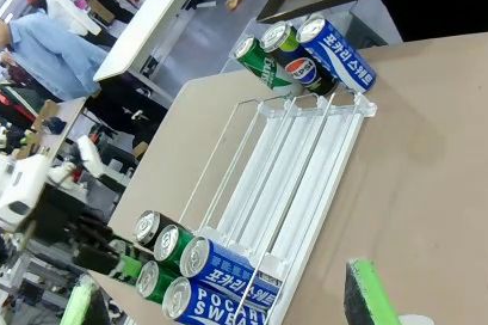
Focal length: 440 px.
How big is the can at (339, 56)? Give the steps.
Physical span: about 13.6 cm
Opposite edges: (305, 22), (370, 88)
Apparent span = sqrt((370 - 305)^2 + (88 - 22)^2) = 93 px
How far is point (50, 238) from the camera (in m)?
0.508
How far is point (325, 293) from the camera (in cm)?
51.2
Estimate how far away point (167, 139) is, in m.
1.098
